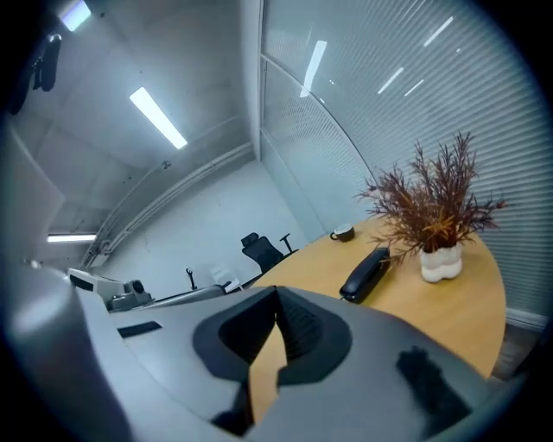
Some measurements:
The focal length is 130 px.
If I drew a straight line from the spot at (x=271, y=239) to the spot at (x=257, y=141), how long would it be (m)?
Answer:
2.012 metres
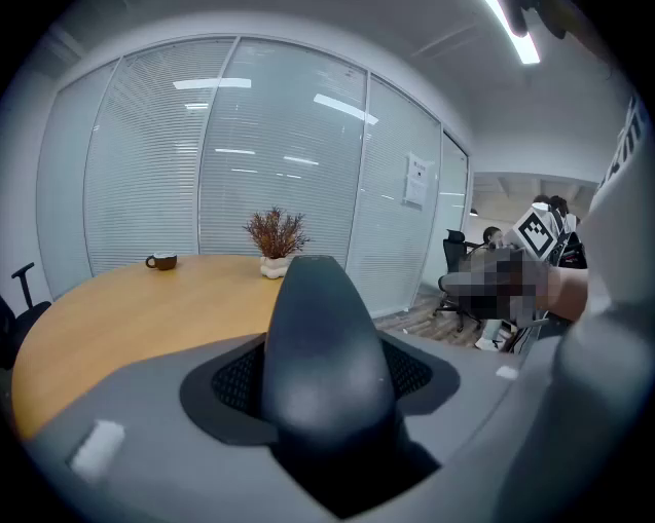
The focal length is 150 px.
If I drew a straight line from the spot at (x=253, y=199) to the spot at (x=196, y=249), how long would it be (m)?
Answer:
0.480 metres
